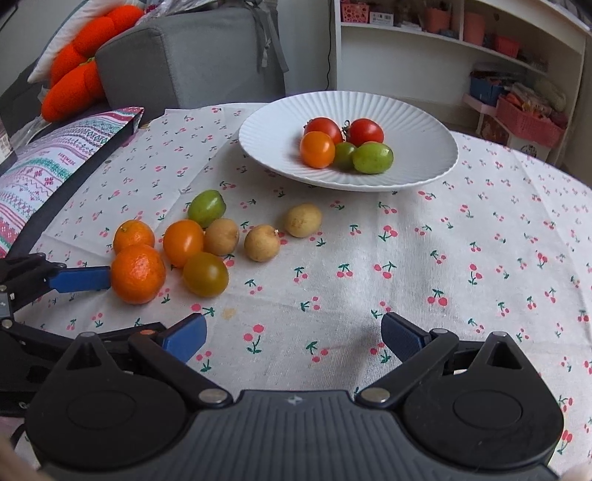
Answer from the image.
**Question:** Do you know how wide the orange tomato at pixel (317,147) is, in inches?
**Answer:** Approximately 1.2 in.

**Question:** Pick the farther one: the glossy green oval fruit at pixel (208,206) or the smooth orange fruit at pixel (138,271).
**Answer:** The glossy green oval fruit.

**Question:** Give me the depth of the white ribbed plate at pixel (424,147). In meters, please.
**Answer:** Approximately 0.236 m.

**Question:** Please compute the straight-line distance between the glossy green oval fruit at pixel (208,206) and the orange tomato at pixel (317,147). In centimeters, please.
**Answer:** Approximately 10.2 cm.

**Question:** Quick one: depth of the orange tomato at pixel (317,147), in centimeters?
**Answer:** Approximately 21.9 cm.

